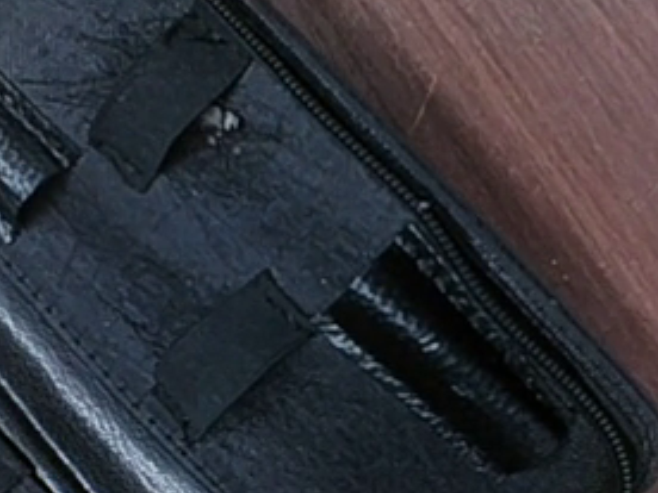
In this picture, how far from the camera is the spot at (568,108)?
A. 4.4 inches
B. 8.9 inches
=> B.
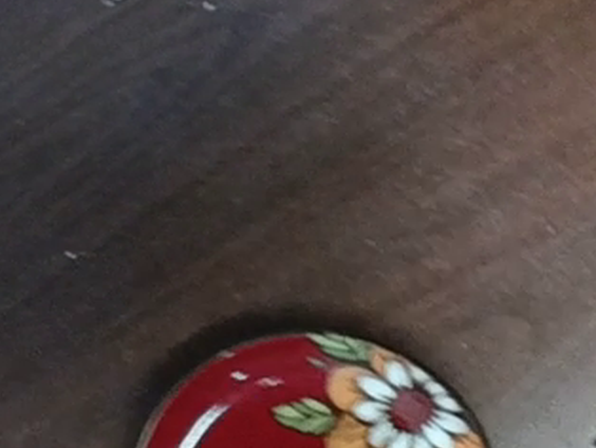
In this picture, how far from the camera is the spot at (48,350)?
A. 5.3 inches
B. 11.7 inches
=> B.
